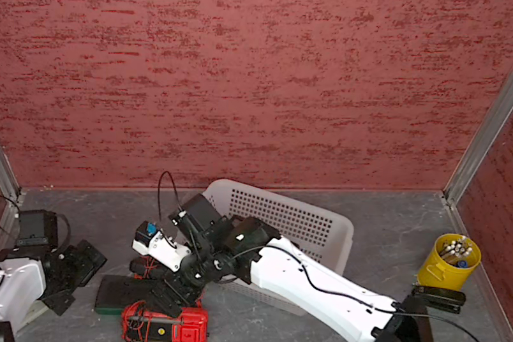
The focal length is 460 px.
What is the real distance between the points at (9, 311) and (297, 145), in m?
0.82
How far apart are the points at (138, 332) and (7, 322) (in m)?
0.43
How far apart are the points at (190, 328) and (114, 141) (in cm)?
52.2
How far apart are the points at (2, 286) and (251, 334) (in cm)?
54.0
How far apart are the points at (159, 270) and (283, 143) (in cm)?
44.8
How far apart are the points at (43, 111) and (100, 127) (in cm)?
13.4
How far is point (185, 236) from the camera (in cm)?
69.9
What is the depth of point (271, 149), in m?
1.16
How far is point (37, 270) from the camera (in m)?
0.65
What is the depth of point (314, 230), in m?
1.08
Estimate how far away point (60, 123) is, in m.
1.11
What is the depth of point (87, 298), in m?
1.02
